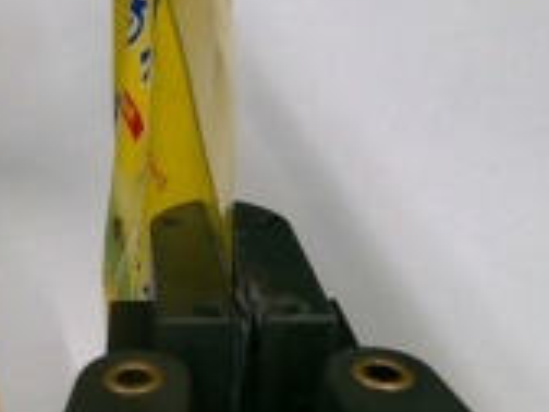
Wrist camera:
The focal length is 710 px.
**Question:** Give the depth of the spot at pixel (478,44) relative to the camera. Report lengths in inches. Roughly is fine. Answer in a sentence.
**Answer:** It's roughly 18 inches from the lens.

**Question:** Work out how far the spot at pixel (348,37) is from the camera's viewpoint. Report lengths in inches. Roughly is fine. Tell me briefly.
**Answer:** Roughly 18 inches.

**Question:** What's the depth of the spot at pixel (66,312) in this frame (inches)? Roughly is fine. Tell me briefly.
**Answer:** Somewhere near 13 inches.

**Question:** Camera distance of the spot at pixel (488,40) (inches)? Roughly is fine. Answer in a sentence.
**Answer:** It's roughly 18 inches from the lens.

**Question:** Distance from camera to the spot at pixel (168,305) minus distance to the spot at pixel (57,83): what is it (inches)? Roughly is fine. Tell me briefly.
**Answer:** Estimated -14 inches.

